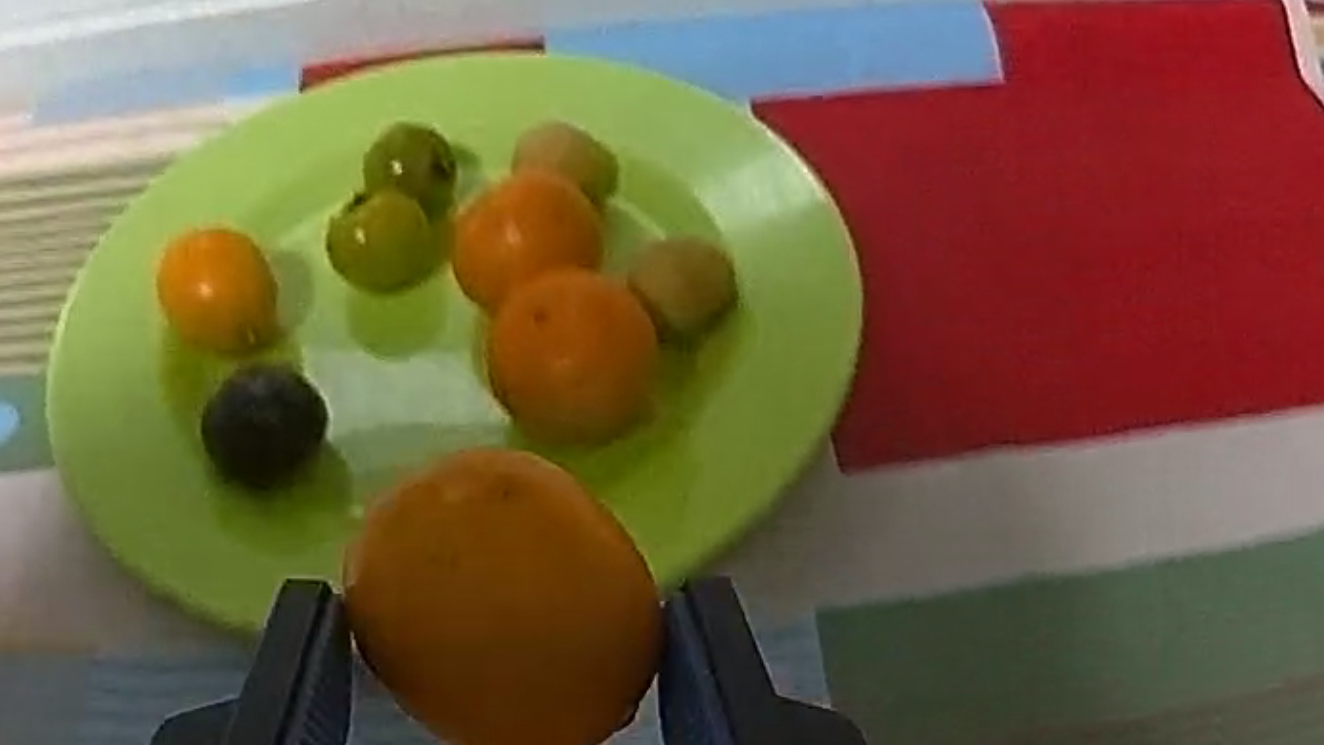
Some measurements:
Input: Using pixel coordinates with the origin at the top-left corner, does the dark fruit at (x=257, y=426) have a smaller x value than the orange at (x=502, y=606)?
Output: yes
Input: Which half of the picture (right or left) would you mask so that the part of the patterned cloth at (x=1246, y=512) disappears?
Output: right
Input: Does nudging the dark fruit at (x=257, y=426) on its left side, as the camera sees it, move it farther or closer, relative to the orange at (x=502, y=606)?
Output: closer
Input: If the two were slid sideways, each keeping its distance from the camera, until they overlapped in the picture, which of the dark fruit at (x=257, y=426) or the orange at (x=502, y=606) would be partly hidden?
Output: the dark fruit
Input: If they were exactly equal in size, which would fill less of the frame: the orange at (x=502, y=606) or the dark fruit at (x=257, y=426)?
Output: the dark fruit
